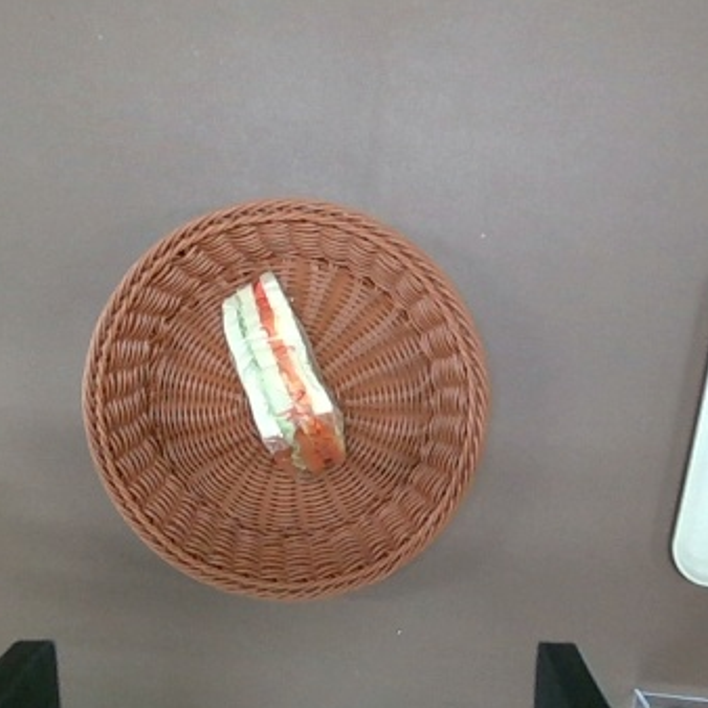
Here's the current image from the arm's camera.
### Which direction along each gripper axis, and how far, to get the fingertips on the sandwich at <281, 371>?
a) left: 4 centimeters, then up: 0 centimeters, then forward: 38 centimeters
b) right: 4 centimeters, then up: 0 centimeters, then forward: 38 centimeters
a

